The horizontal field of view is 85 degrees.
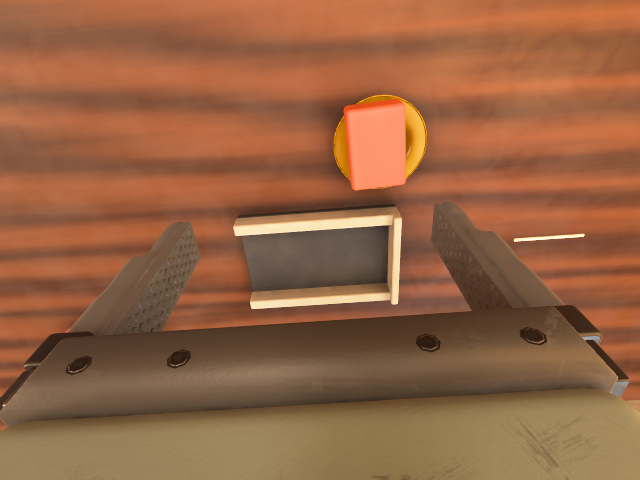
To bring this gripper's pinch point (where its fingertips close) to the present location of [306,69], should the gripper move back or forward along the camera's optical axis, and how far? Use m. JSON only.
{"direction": "forward", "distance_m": 0.145}

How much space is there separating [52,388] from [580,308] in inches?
21.51

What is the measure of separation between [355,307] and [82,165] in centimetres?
33.9

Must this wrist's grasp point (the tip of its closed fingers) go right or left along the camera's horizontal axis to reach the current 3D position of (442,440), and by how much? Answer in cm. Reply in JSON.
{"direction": "right", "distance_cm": 2.1}

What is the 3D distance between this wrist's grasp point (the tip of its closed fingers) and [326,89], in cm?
20.3

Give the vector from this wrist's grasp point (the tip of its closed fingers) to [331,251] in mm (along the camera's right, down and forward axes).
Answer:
(16, 17, 228)

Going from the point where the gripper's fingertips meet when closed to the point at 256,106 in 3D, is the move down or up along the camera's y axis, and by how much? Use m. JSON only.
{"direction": "up", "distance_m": 0.120}

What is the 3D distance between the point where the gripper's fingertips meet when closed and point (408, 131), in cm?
20.8

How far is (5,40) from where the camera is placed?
0.967ft

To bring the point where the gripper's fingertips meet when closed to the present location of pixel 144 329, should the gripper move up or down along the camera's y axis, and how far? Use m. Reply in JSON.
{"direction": "down", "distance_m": 0.033}

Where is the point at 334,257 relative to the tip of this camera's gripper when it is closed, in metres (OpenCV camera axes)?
(0.020, 0.024, 0.232)

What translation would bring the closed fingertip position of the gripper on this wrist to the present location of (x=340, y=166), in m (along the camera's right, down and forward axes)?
(0.023, -0.067, 0.175)

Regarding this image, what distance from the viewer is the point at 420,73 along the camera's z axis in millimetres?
311

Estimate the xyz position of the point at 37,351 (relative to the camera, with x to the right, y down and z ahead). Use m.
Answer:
(-0.072, 0.028, 0.089)

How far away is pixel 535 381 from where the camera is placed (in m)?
0.060

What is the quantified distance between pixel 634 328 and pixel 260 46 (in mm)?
577

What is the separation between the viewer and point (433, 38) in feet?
0.977

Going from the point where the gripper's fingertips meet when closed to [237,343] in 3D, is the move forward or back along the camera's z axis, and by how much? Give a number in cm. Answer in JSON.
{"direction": "back", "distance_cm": 9.1}

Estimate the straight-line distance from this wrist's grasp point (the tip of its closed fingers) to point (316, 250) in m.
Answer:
0.228

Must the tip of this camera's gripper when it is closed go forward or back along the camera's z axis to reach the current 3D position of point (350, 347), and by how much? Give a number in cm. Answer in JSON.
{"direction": "back", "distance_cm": 9.4}
